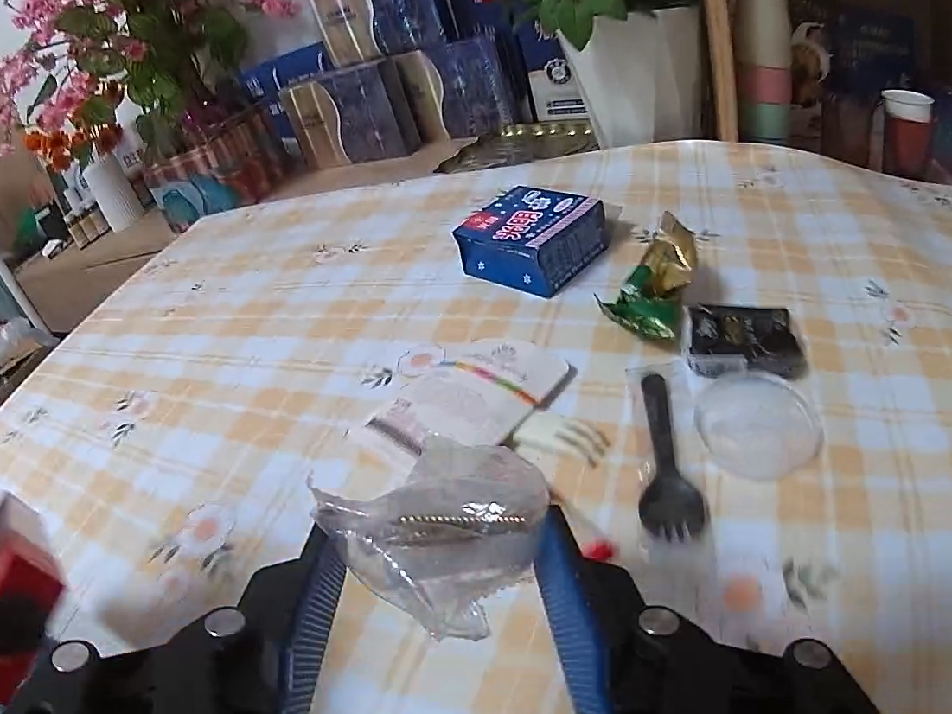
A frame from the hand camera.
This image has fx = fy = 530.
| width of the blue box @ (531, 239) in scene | 111 millimeters |
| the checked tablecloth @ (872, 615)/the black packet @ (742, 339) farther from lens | the black packet |
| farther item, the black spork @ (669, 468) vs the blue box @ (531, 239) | the blue box |
